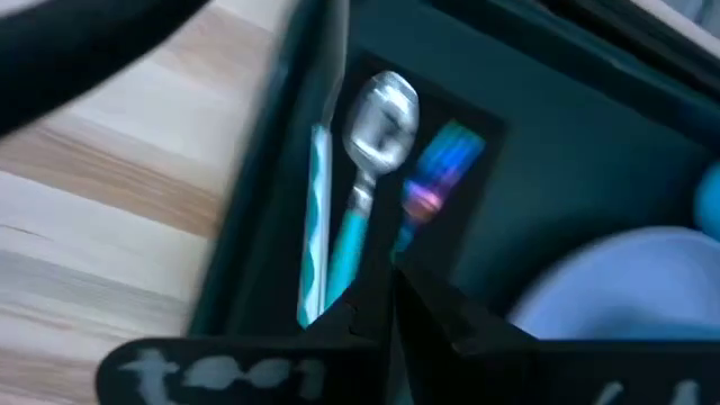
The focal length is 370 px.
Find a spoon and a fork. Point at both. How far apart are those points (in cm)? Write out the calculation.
Spoon: at (383, 117), depth ≈ 22.3 cm
Fork: at (439, 169), depth ≈ 24.2 cm
Offset in the image plane ≈ 4.9 cm
Depth offset = 24.2 - 22.3 = 1.9 cm
Distance = sqrt(offset in the image plane^2 + depth offset^2) = sqrt(4.9^2 + 1.9^2) = 5.3 cm
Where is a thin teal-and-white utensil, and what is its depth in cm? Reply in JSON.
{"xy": [316, 226], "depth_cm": 23.1}
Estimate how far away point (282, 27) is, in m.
0.214
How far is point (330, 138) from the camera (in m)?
0.225
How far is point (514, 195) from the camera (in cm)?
25.9
